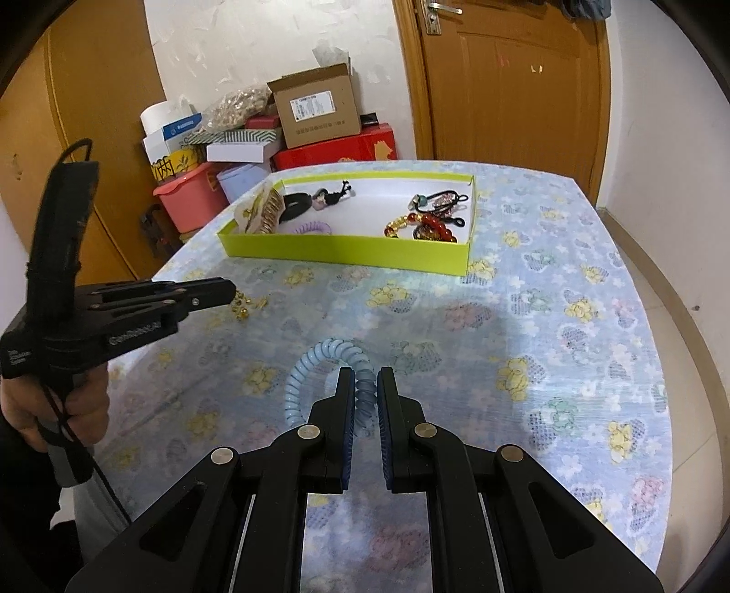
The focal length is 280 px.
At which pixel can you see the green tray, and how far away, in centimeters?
[346,250], 24.6 centimeters

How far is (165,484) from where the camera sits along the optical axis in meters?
0.130

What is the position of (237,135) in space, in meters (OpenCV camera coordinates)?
(-0.393, -0.532, 0.689)

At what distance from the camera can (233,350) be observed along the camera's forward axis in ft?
0.689

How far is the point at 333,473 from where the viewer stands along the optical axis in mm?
62

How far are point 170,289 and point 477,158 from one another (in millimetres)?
1097

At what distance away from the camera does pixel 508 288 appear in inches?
8.08

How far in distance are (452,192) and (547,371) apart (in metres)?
0.224

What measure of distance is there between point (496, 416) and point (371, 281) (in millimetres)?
147

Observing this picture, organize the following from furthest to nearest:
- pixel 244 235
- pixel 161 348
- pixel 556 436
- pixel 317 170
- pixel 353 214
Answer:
pixel 317 170, pixel 353 214, pixel 244 235, pixel 161 348, pixel 556 436

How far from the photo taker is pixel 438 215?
0.894 ft

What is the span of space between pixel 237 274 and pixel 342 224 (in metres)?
0.132

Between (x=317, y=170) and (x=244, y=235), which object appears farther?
(x=317, y=170)

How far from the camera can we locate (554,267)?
0.212 metres

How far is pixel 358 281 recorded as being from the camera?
24.1 cm

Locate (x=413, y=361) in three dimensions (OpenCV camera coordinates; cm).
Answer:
(3.2, 3.6, 17.7)

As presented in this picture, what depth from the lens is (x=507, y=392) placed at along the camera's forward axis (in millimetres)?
149

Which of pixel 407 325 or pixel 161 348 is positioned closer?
pixel 407 325
